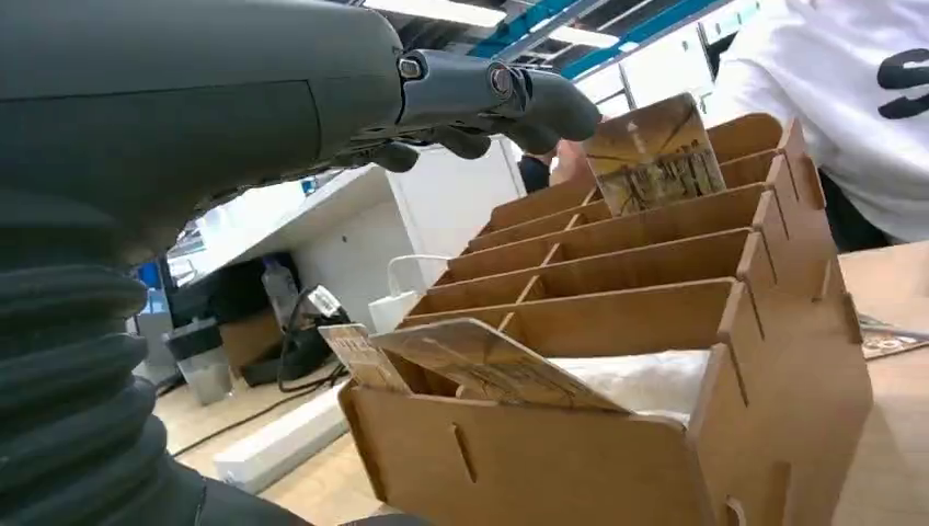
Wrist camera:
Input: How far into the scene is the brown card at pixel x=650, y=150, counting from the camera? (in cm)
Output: Estimated at 20.1 centimeters.
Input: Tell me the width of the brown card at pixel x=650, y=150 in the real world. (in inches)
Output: Approximately 1.9 inches.
